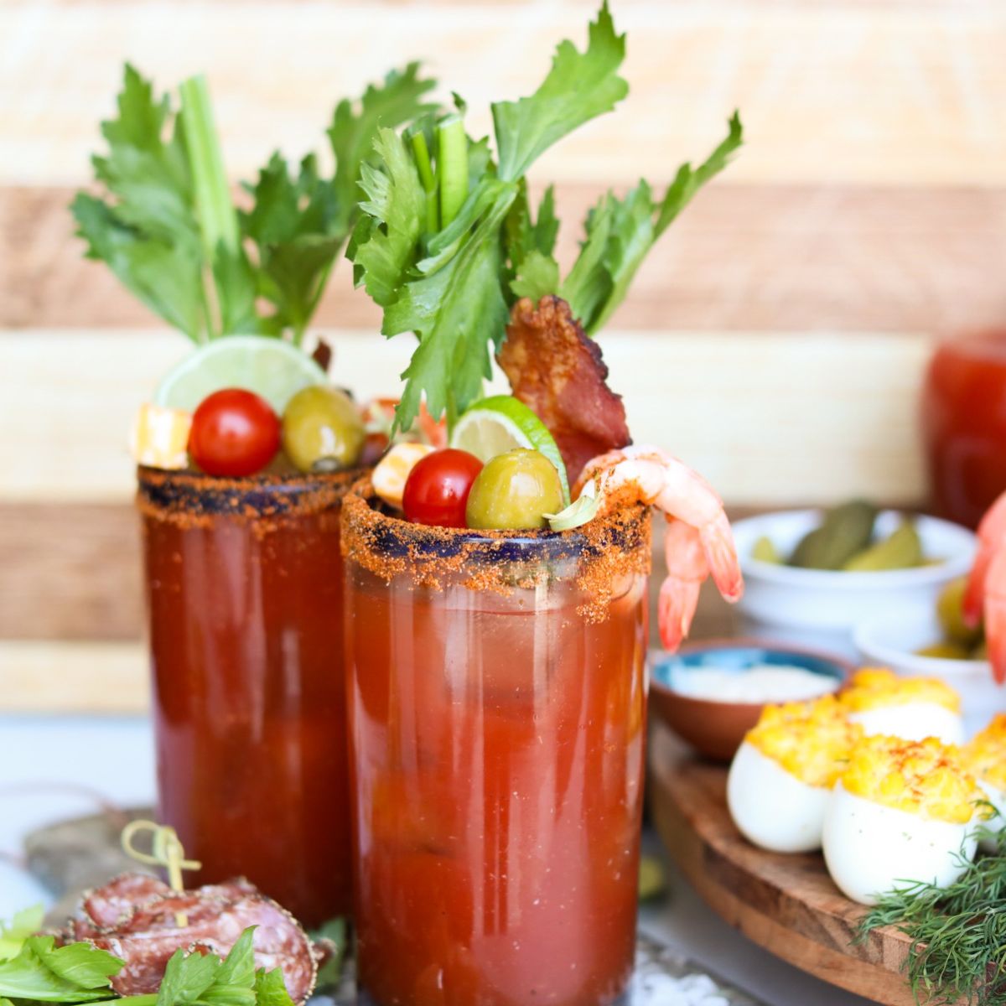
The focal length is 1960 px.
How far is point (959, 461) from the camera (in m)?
0.723
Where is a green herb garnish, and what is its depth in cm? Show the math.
Pixel: (204, 223)
Opposite edges: (86, 241), (433, 106)
Span in the image = √((433 - 86)² + (241 - 106)²) = 372 px
Actual span ≈ 11.8 cm
Depth = focal length · actual span / span in the image = 1960 · 11.8 / 372 = 62.2 cm
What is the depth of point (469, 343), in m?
0.546
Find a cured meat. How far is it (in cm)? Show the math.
Pixel: (563, 381)
Opposite edges: (521, 300), (599, 453)
Span in the image = √((599 - 521)² + (453 - 300)²) = 172 px
Actual span ≈ 4.7 cm
Depth = focal length · actual span / span in the image = 1960 · 4.7 / 172 = 53.6 cm
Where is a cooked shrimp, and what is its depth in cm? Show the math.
Pixel: (683, 528)
Opposite edges: (627, 448), (729, 600)
Span in the image = √((729 - 627)² + (600 - 448)²) = 183 px
Actual span ≈ 5.0 cm
Depth = focal length · actual span / span in the image = 1960 · 5.0 / 183 = 53.6 cm
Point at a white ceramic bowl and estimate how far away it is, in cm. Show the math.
Pixel: (840, 590)
Opposite edges: (745, 590), (969, 567)
Span in the image = √((969 - 745)² + (590 - 567)²) = 225 px
Actual span ≈ 7.9 cm
Depth = focal length · actual span / span in the image = 1960 · 7.9 / 225 = 68.8 cm
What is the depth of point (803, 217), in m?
0.788
